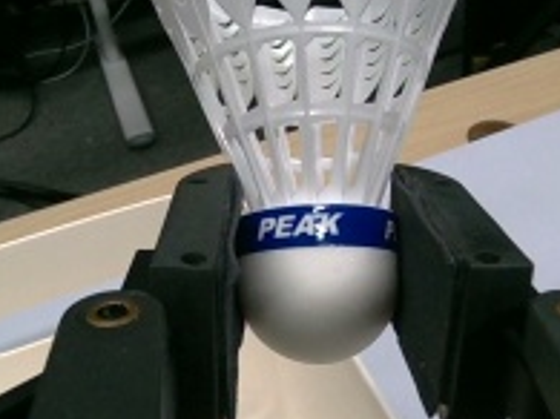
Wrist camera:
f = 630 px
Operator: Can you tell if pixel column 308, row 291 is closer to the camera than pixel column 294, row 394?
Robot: Yes.
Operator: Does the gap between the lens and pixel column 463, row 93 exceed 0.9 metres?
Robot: No.
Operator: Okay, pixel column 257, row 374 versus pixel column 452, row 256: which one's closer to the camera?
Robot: pixel column 452, row 256
